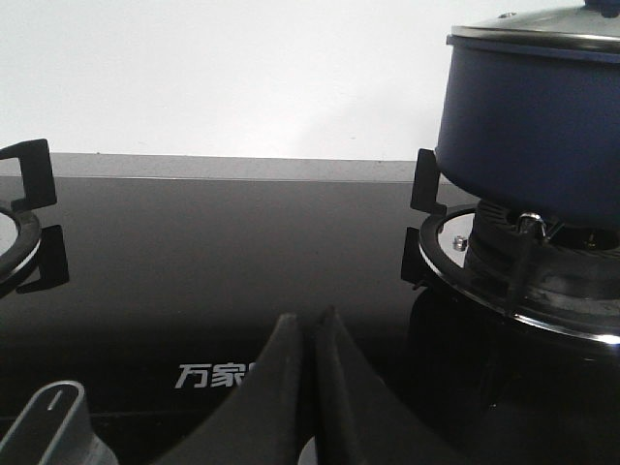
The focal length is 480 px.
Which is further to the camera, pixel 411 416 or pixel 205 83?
pixel 205 83

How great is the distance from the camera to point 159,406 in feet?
0.675

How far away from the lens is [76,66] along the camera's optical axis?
49.8 cm

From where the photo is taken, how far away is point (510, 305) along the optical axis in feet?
0.884

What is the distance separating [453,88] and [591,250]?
11.9cm

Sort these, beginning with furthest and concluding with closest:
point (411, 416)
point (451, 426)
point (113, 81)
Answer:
point (113, 81)
point (451, 426)
point (411, 416)

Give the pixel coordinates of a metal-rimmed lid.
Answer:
(538, 29)

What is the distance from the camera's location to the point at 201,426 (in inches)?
2.66

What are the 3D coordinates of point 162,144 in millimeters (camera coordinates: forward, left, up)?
(539, 167, 77)

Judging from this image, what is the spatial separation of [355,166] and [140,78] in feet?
0.815

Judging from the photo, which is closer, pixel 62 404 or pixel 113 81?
pixel 62 404

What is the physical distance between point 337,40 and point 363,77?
49 millimetres

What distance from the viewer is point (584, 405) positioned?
0.219 metres

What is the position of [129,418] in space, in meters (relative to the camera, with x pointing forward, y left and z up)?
(0.199, 0.075, -0.085)

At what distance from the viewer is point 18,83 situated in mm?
500

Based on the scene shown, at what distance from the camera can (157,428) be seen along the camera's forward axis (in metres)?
0.195

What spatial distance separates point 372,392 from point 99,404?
0.168m

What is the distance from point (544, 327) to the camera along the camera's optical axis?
260 mm
